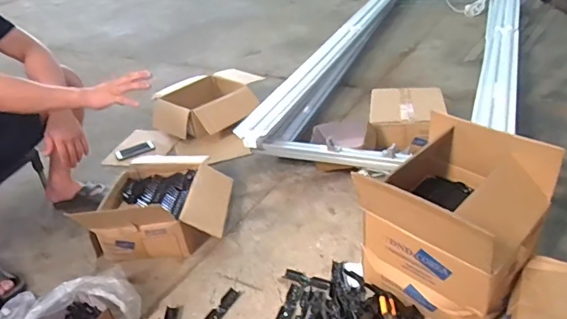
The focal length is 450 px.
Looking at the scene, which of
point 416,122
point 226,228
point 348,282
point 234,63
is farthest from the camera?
point 234,63

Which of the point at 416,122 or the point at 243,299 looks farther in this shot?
the point at 416,122

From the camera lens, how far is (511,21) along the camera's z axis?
2157 millimetres

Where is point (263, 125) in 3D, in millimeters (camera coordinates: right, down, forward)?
(-69, -116, 1565)

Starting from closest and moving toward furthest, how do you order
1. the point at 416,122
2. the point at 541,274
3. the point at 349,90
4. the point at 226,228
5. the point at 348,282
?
the point at 541,274 → the point at 348,282 → the point at 226,228 → the point at 416,122 → the point at 349,90

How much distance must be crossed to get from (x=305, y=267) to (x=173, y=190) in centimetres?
50.1

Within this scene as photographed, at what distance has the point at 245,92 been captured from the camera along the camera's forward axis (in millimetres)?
2010

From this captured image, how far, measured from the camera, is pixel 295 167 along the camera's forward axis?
1.644 meters

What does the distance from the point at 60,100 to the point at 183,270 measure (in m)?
0.567

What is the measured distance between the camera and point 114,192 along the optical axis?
1492mm

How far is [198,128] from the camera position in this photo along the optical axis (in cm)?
188.5

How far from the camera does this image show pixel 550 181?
950mm

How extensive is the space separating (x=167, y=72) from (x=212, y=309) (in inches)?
73.52

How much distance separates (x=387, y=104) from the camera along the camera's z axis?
1.746m

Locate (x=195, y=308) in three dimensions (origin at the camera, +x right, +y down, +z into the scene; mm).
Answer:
(-227, 384, 1166)

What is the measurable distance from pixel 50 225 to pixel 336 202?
3.133 feet

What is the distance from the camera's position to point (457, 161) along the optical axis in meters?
1.094

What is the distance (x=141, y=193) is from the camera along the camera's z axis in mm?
1469

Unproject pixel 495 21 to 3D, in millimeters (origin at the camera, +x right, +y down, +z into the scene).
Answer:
(1040, -679, 2229)

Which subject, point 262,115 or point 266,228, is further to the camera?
point 262,115

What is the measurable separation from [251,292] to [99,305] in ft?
1.246

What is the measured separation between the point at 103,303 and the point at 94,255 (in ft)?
1.080
